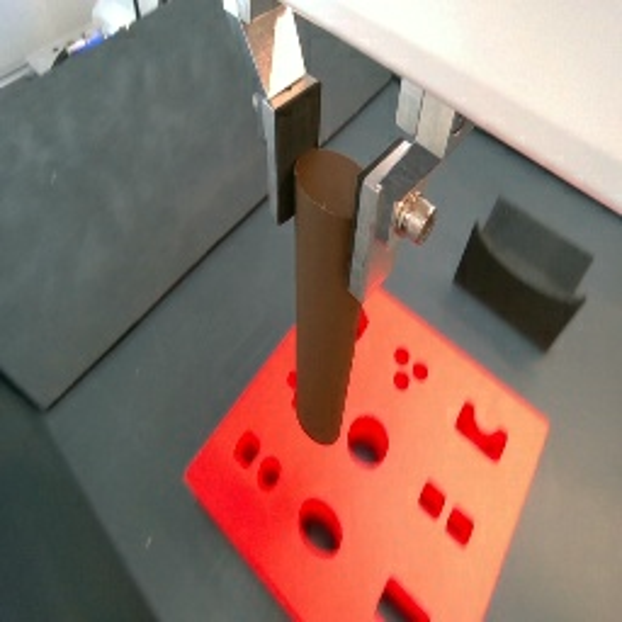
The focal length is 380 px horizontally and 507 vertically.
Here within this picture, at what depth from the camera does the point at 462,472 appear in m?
0.318

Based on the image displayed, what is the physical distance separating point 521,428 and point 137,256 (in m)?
0.414

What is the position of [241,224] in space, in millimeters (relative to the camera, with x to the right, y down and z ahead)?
(-83, -90, 511)

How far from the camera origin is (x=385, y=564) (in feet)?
0.943

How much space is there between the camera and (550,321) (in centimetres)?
40.1

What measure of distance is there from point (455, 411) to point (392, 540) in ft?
0.346

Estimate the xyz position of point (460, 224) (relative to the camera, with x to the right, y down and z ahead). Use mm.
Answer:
(212, -91, 514)

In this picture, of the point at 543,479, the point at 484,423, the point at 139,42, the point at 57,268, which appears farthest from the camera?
the point at 139,42

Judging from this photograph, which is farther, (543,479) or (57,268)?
(57,268)

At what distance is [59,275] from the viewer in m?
0.389

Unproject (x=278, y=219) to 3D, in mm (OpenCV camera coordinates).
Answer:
(-11, -29, 158)

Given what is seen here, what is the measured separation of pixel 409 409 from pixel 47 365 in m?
0.361

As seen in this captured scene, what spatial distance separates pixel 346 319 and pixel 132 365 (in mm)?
321

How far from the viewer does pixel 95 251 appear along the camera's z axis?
408 millimetres

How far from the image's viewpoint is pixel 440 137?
106 millimetres

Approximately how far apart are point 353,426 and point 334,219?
0.234 metres

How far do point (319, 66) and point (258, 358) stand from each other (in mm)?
323

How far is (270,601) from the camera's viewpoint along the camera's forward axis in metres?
0.319

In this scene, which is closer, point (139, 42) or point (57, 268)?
point (57, 268)

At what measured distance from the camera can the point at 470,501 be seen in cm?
30.7

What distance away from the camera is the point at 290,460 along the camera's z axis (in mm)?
322

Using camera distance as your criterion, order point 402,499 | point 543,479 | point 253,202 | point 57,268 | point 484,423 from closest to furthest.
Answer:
point 402,499
point 484,423
point 543,479
point 57,268
point 253,202

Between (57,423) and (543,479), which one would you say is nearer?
(543,479)
